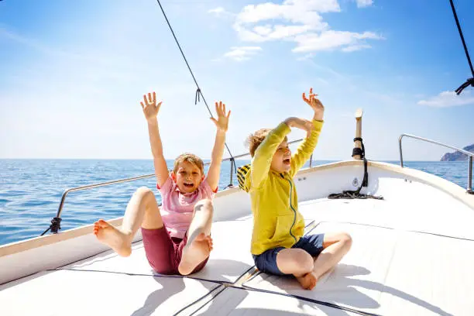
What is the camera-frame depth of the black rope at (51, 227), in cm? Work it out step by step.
Edge pixels: (56, 216), (42, 235)
Real span across the view ~ 14.1 cm
Span in the image = sqrt((56 - 42)**2 + (235 - 216)**2) = 24 px
Focal length ~ 350 px
Distance = focal length * real span / span in the image = 350 * 14.1 / 24 = 205.6 cm
